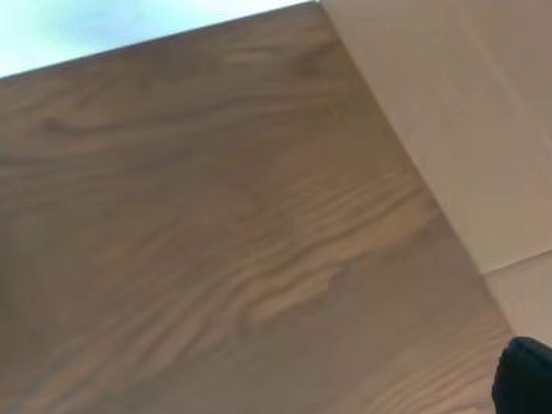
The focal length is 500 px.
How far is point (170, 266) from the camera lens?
507mm

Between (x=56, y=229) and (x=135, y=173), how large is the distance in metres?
0.100

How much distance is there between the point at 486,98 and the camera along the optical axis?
51.0 cm

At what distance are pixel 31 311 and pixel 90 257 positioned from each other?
7.4 cm

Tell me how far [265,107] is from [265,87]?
0.028 m

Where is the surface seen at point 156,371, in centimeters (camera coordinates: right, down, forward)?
(-11.4, 15.6, 46.9)

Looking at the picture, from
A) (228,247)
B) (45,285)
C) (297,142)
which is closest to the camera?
(45,285)

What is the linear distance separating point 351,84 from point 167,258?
329 millimetres

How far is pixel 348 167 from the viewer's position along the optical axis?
608 mm

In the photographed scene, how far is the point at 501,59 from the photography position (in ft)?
1.571

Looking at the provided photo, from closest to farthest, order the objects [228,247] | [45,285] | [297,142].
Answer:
[45,285]
[228,247]
[297,142]

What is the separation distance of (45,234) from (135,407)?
0.189m

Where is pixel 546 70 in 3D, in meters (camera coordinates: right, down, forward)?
(0.228, -0.116, 0.447)

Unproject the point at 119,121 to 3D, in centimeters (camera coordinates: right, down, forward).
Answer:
(-17.5, -9.6, 54.5)

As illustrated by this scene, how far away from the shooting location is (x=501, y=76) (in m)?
0.486

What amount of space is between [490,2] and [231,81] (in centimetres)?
28.4

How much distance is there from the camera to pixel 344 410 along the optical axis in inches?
20.02

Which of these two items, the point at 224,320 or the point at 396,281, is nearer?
the point at 224,320

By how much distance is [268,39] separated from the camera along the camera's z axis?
641mm

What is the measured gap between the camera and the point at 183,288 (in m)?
0.503

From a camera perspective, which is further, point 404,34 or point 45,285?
point 404,34

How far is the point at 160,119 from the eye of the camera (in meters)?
0.559

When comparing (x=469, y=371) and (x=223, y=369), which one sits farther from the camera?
(x=469, y=371)
